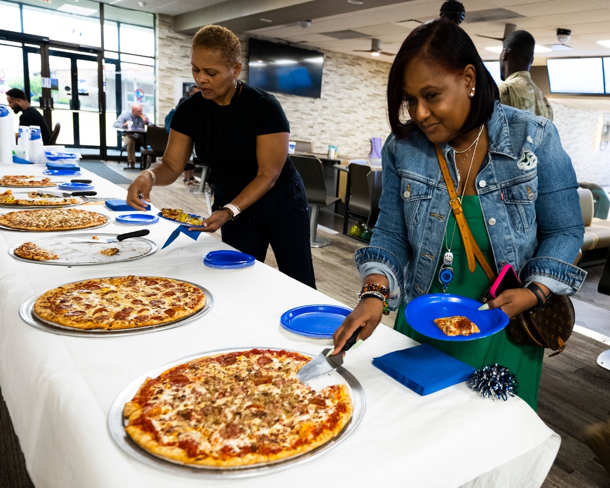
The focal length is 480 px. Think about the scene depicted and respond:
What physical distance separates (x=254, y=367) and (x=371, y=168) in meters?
3.71

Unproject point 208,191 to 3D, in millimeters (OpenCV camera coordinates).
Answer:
(-446, -242, 2219)

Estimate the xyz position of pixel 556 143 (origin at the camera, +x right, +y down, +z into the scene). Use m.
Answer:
(0.60, -0.24, 1.13)

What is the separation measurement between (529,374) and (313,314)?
62cm

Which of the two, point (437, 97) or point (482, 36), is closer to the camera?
point (437, 97)

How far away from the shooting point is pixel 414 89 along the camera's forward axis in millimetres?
1081

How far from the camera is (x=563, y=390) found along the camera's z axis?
7.89 ft

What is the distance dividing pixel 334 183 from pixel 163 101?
4.82m

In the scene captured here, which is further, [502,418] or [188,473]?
[502,418]

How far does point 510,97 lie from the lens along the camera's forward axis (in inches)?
107

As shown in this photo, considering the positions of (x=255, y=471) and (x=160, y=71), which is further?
(x=160, y=71)

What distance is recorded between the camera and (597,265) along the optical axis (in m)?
4.78

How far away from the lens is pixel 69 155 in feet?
12.9

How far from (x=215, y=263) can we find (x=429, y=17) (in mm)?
6618

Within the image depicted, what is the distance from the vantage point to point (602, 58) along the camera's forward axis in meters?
8.13

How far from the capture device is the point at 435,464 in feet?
2.38

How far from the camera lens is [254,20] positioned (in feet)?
24.9

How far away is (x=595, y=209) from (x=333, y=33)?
5.52 meters

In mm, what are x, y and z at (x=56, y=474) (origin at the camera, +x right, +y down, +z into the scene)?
(-401, 371, 771)

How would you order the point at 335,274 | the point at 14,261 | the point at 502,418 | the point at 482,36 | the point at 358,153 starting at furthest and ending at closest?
the point at 358,153 > the point at 482,36 > the point at 335,274 > the point at 14,261 > the point at 502,418

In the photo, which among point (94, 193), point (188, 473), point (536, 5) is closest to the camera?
point (188, 473)

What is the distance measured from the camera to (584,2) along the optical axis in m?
5.32

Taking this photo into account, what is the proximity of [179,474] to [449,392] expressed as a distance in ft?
1.62
